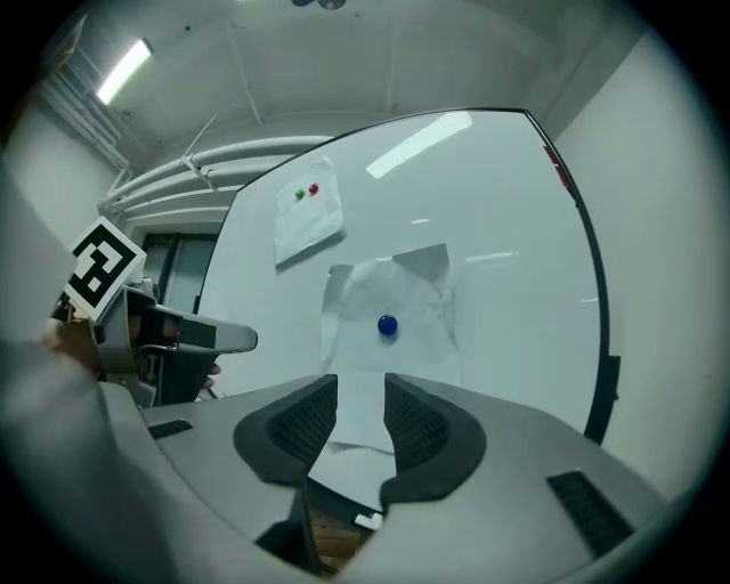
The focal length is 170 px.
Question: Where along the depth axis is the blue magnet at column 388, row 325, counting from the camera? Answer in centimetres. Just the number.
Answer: 24.4

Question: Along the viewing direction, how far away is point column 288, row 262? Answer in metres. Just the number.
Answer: 0.377

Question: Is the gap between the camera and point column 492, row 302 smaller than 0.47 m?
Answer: yes

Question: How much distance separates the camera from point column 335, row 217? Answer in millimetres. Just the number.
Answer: 341

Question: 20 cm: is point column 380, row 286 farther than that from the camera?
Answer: yes

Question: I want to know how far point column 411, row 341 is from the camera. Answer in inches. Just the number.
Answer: 9.2

